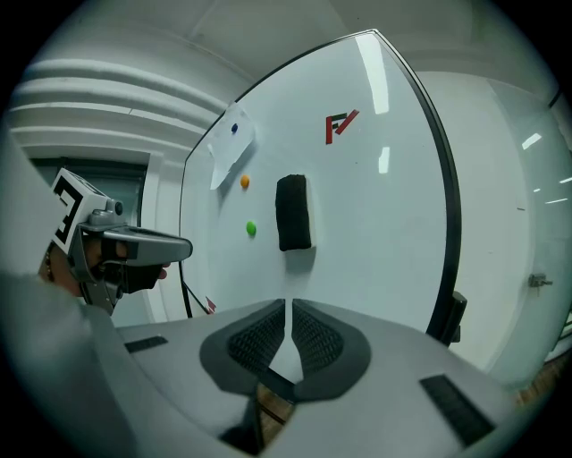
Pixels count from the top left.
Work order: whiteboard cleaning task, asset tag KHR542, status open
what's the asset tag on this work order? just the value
KHR542
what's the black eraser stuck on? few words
on the whiteboard
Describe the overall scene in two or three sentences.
A gripper with dark textured fingertips points toward a black-framed whiteboard in a pale room. The board has a black block-like eraser, a couple of small round colored pieces, a sheet of paper and some red and dark strips on it. Another hand-held device with a black and white marker is visible at the left, and there's a glass door at the right.
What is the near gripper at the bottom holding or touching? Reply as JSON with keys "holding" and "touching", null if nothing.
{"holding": null, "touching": null}
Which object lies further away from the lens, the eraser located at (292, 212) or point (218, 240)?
point (218, 240)
